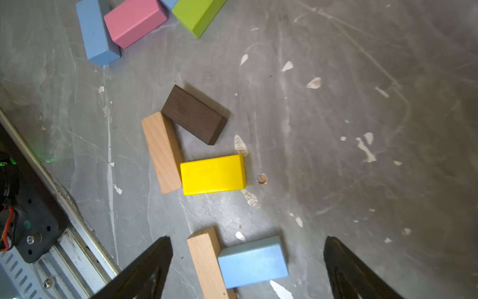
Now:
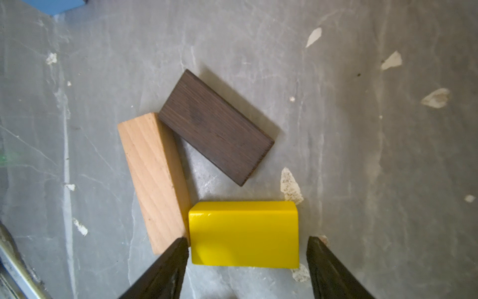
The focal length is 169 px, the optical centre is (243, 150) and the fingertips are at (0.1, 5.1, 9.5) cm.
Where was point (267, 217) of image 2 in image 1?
[223, 160]
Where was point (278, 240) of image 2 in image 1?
[230, 173]
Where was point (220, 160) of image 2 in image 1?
[196, 131]
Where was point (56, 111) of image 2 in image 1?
[104, 118]
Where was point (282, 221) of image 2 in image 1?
[231, 161]
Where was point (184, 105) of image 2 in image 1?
[175, 103]
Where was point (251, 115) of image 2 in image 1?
[213, 106]
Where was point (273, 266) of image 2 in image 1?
[229, 189]
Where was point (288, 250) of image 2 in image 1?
[236, 178]
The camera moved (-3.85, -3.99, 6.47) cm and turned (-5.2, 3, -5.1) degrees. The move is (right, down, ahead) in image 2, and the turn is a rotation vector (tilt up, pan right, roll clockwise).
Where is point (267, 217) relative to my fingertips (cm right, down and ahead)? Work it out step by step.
In image 1: (223, 160)
Lens distortion: small
Corrected for the turn = (223, 160) rotated by (5.2, -3, 5.1) degrees = (214, 142)
Shift in y = 142 - 217 = -75 px
Pixels from centre = 142 - 150 = -8 px
Depth = (focal length * move down - pixels from centre * move ahead) / shift = (169 * (-3.99) - (-8) * 6.47) / (-75) = (-674.31 - (-51.76)) / (-75) = -622.55 / (-75) = 8.3 cm
Right of the camera ~ 1.2 cm
Down from the camera ~ 3.1 cm
From the fingertips = (right, down, depth) - fingertips = (1.2, 3.1, 8.3) - (0.1, 5.1, 9.5) = (1.1, -2.0, -1.2) cm
Between the fingers? no
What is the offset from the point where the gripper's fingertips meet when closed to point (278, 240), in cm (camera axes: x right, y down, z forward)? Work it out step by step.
In image 1: (230, 173)
Lens distortion: small
Corrected for the turn = (230, 173) rotated by (5.2, -3, 5.1) degrees = (220, 156)
Shift in y = 156 - 240 = -84 px
Pixels from centre = 156 - 150 = 6 px
Depth = (focal length * move down - pixels from centre * move ahead) / shift = (169 * (-3.99) - 6 * 6.47) / (-84) = (-674.31 - 38.82) / (-84) = -713.13 / (-84) = 8.5 cm
Right of the camera ~ 1.7 cm
Down from the camera ~ 4.2 cm
From the fingertips = (right, down, depth) - fingertips = (1.7, 4.2, 8.5) - (0.1, 5.1, 9.5) = (1.6, -0.9, -1.0) cm
Between the fingers? maybe
